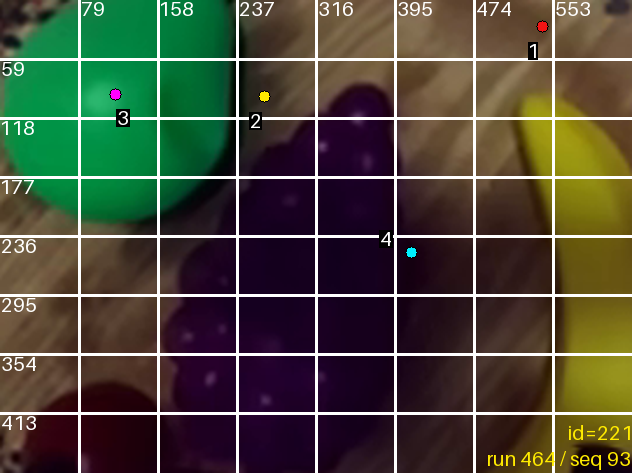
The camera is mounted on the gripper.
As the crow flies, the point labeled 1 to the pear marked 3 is 12.9 centimetres.
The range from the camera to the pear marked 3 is 24.0 centimetres.
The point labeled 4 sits 27.2 centimetres from the camera.
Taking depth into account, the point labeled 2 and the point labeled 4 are 7.1 centimetres apart.
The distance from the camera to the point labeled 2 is 29.2 centimetres.
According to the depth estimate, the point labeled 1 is 26.6 centimetres from the camera.
